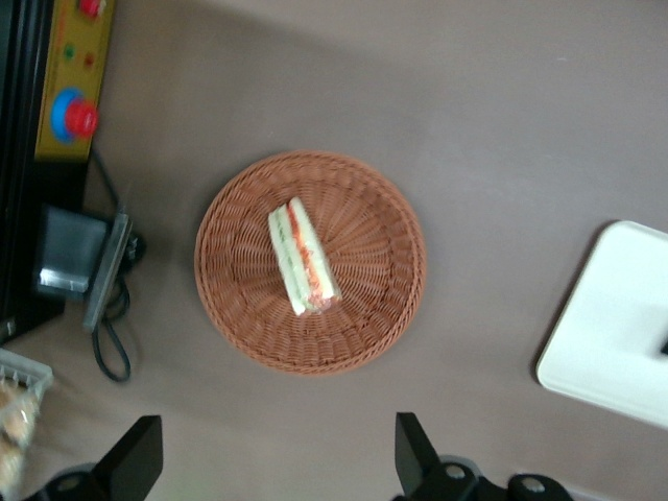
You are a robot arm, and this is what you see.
can see the basket - Yes.
camera depth of the point at (x=9, y=285) - 460 mm.
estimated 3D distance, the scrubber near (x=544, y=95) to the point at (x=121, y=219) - Can't see any scrubber.
Distance (the point at (x=13, y=216), the point at (x=397, y=373)) - 522 mm.
